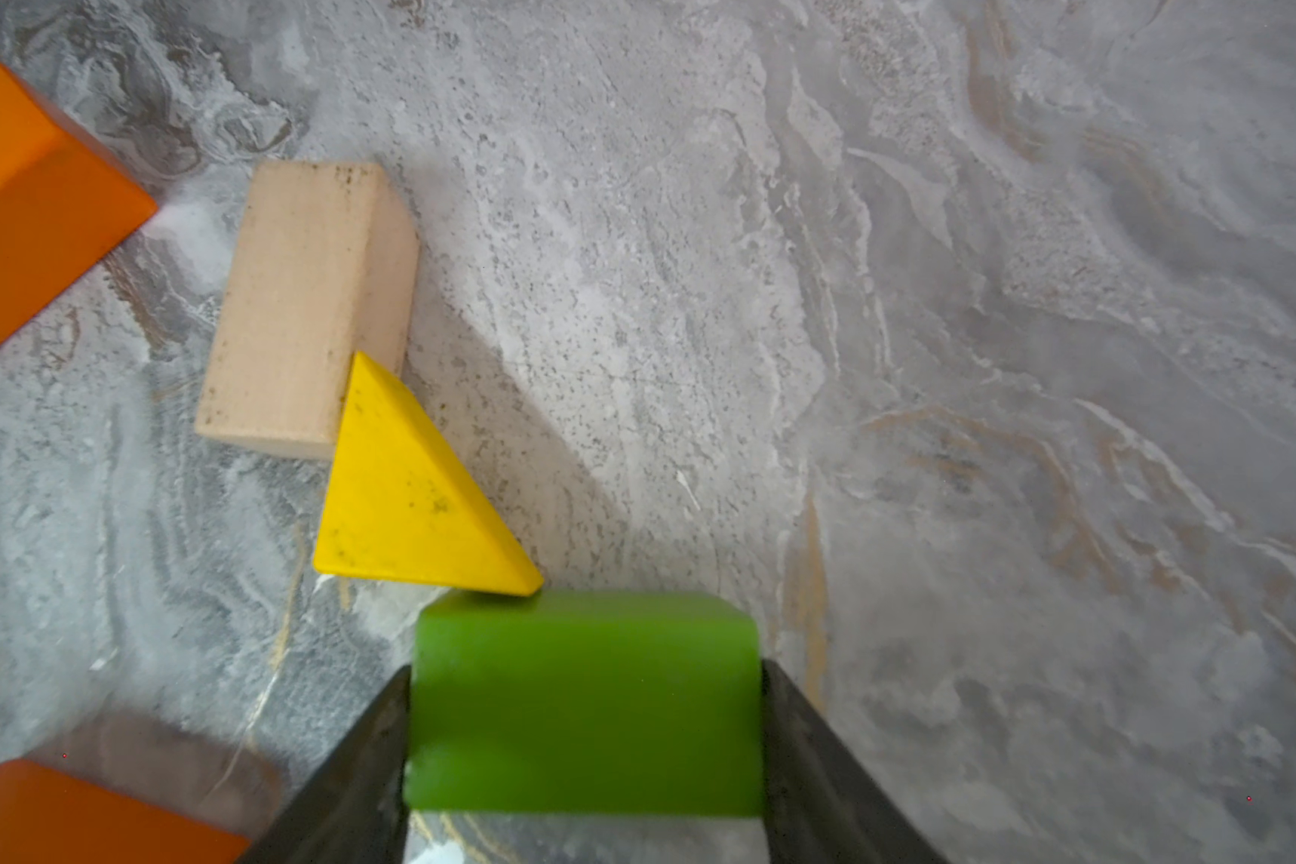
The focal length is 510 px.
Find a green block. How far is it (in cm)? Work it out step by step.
Location: (585, 702)
Endpoints: (410, 699), (760, 705)
Size in pixels = √((760 − 410)² + (705 − 699)²) = 350 px
Physical size ≈ 6.0 cm
Depth = focal length × physical size ÷ size in pixels = 510 × 6.0 ÷ 350 = 8.7 cm
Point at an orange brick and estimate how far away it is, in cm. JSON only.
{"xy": [17, 201], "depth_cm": 11.8}
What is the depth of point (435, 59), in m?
0.156
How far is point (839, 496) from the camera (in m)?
0.124
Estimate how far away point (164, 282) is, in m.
0.140
